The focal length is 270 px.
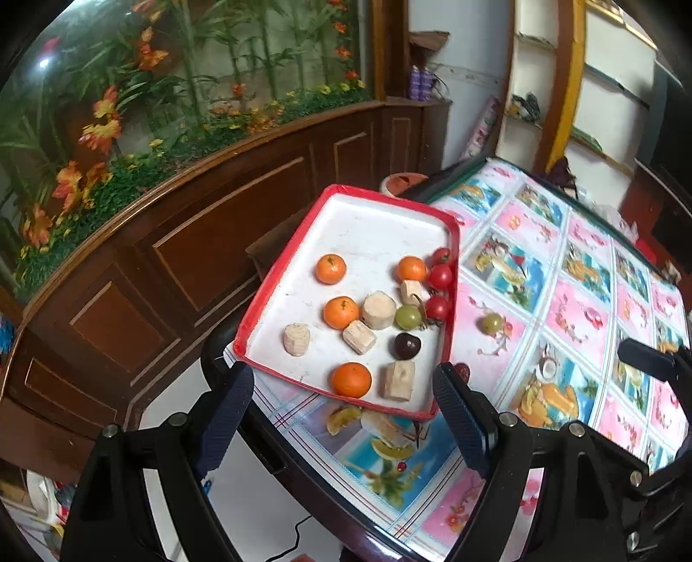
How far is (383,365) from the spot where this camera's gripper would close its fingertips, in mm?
134

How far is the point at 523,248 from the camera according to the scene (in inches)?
14.33

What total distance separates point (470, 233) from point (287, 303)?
0.295 metres

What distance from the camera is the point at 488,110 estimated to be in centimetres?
107.3

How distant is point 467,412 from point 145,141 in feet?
3.069

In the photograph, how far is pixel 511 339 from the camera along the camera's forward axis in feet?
0.879

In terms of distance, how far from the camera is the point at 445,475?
0.602ft

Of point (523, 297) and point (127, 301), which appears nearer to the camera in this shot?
point (523, 297)

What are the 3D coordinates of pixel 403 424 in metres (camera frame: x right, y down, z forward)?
(0.056, 0.122, 0.220)

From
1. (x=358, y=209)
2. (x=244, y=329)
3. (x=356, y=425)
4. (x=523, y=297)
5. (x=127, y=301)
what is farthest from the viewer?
(x=127, y=301)

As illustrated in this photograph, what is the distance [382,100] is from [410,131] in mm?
244

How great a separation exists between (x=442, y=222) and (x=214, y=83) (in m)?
0.838

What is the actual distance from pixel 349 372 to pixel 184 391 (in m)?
1.073

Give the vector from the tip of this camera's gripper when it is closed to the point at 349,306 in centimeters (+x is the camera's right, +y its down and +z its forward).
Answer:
(0.6, -2.1, 13.1)

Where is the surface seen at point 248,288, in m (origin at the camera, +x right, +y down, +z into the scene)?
(-0.416, -0.019, 1.117)

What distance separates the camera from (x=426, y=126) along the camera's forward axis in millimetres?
1244

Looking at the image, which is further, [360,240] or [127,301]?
[127,301]

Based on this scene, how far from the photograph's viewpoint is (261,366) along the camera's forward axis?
0.228m

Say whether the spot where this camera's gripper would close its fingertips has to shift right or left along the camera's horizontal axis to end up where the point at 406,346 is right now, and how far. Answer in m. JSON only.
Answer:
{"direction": "right", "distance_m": 0.060}

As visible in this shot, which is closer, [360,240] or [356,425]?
[356,425]

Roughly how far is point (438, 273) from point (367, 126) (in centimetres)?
115.8

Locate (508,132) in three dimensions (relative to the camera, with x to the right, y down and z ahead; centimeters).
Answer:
(95.7, -92.2, 111.4)

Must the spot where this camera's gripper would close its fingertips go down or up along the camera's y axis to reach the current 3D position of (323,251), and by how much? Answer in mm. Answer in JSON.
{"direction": "up", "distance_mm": 88}

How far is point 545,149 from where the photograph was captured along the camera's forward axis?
0.985 m

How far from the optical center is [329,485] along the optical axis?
0.180 metres

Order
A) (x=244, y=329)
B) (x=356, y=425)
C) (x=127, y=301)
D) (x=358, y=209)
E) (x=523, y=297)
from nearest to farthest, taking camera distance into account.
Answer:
(x=356, y=425) → (x=244, y=329) → (x=523, y=297) → (x=358, y=209) → (x=127, y=301)

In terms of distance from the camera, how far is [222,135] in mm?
707
